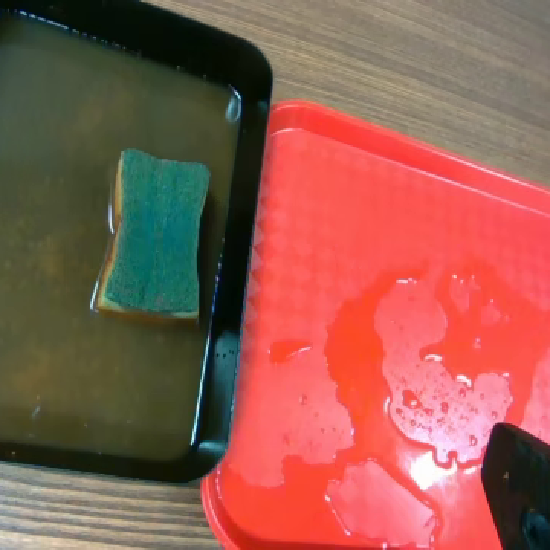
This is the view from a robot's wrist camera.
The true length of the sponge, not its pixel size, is 9.0 cm.
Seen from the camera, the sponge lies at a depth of 27.5 cm.
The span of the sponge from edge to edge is 4.9 cm.
